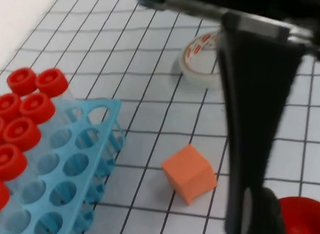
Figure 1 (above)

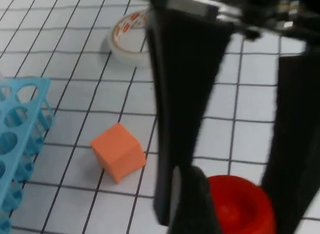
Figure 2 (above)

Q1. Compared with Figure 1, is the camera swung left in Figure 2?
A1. no

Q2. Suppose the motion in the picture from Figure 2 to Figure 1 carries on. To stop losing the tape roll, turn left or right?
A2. right

